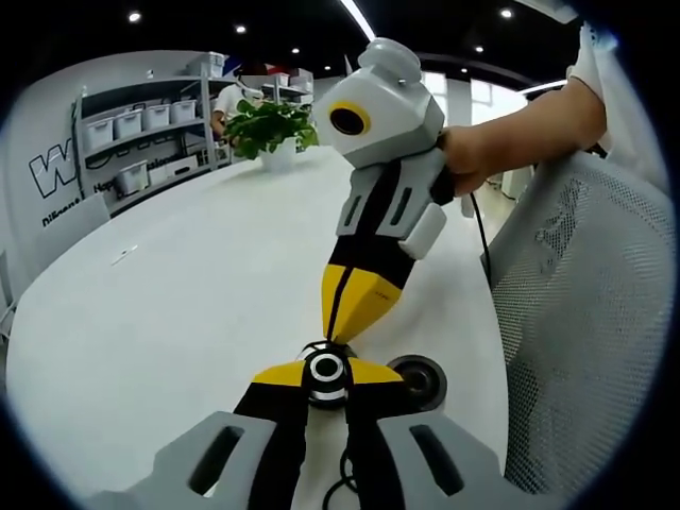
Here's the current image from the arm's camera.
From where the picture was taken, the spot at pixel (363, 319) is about 126 millimetres away.
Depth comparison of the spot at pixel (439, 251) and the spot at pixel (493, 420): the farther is the spot at pixel (439, 251).
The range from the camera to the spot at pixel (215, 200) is 533 millimetres.
